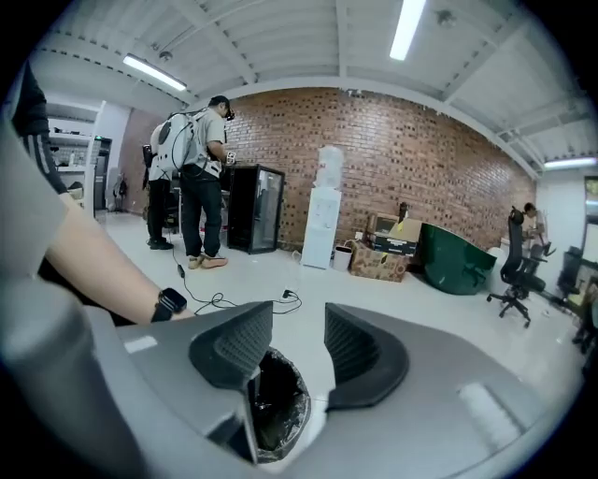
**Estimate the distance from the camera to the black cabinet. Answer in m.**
Looks like 1.68 m.

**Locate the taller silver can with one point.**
I can't spot any taller silver can.

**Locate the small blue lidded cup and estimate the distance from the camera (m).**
The camera can't see the small blue lidded cup from here.

